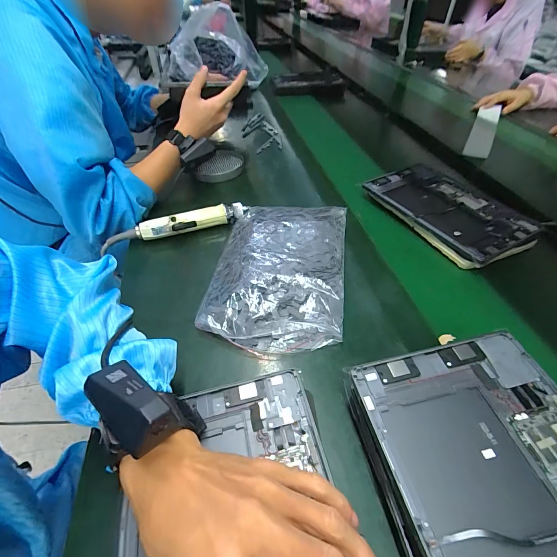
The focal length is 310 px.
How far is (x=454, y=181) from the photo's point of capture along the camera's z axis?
0.60m

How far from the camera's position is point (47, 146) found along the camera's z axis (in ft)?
1.47

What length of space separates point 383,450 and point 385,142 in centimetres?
101.7

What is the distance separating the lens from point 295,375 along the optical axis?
0.31m

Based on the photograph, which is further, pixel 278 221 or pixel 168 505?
pixel 278 221

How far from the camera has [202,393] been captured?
1.000ft

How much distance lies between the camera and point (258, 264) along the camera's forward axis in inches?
16.99

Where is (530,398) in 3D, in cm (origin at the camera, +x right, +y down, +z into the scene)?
(21.6, 10.2, 26.2)

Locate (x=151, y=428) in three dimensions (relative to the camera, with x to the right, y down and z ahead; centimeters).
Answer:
(-7.9, 9.4, 19.2)

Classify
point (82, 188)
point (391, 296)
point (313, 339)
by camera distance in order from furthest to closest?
point (82, 188) > point (391, 296) > point (313, 339)

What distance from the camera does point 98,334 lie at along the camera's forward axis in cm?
26.3

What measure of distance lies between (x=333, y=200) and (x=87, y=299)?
16.59 inches

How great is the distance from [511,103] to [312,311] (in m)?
1.08

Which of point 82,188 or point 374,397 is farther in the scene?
point 82,188

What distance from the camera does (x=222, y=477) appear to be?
0.21 metres

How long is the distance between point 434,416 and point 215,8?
1343mm

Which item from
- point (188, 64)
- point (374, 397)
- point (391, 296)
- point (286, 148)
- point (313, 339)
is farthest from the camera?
point (188, 64)

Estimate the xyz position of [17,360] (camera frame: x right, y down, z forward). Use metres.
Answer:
(-0.247, 0.077, 0.289)

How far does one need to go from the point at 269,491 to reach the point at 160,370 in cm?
13.6

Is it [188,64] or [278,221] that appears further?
[188,64]

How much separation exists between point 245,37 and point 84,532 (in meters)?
1.29

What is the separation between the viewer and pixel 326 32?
218.6cm

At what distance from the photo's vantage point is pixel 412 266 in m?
0.49
